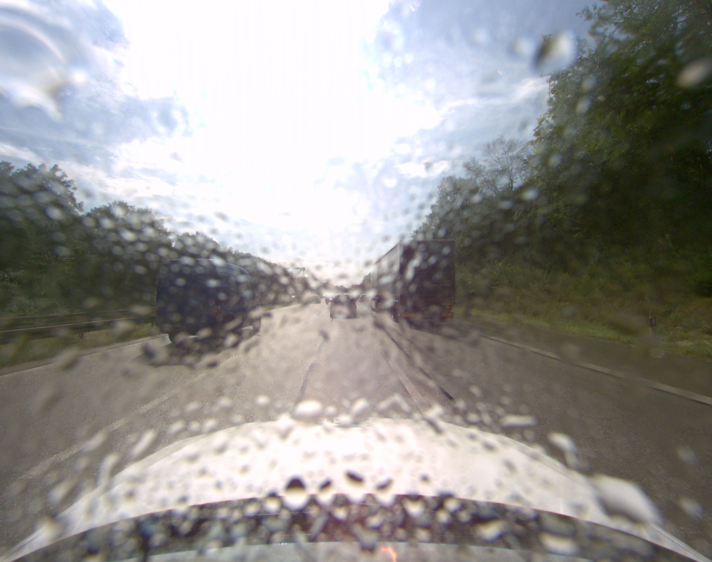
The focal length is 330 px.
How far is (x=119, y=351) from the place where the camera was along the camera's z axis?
8.79 metres

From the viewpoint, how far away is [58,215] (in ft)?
163

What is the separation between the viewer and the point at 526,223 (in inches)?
1112

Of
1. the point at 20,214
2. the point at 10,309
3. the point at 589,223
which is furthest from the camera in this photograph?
the point at 20,214

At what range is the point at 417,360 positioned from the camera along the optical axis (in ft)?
25.0

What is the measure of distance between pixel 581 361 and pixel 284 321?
1481 centimetres

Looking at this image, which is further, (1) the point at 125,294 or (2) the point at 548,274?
(1) the point at 125,294

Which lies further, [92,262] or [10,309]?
[92,262]

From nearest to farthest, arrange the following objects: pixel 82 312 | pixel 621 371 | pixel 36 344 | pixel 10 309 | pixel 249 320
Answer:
1. pixel 621 371
2. pixel 36 344
3. pixel 249 320
4. pixel 10 309
5. pixel 82 312

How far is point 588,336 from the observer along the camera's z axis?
11.8 m

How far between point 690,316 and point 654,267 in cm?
411

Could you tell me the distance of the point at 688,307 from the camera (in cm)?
1226

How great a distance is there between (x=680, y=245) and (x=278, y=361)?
18.5 meters

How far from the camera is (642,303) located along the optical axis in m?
14.3

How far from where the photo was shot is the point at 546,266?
23.3 meters

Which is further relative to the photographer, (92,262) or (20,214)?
(92,262)

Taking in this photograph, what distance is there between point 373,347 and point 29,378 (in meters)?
7.35

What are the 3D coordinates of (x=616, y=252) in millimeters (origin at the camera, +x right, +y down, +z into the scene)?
(14913, -1581, 20268)

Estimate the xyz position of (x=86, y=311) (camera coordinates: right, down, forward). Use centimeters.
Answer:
(-3321, 365, 3923)

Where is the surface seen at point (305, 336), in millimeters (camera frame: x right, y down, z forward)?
(-1838, 1955, 11676)

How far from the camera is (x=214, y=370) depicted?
21.4 feet

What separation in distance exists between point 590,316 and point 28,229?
1955 inches

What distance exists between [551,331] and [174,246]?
262 feet
